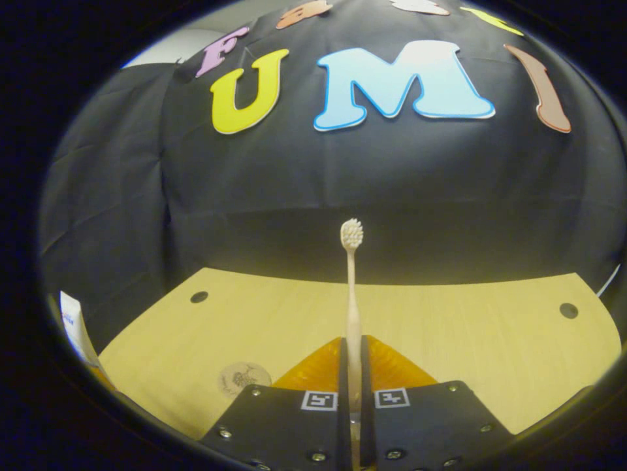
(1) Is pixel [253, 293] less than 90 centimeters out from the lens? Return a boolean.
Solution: true
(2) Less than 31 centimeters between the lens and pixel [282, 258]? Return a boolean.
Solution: false
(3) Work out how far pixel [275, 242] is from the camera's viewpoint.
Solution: 53.4 centimeters
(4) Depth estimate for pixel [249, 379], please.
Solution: 24.1 centimeters
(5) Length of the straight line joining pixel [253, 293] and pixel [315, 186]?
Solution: 32.6 centimeters
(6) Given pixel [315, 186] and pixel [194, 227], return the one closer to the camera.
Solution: pixel [315, 186]
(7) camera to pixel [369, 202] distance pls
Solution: 39.7 centimeters
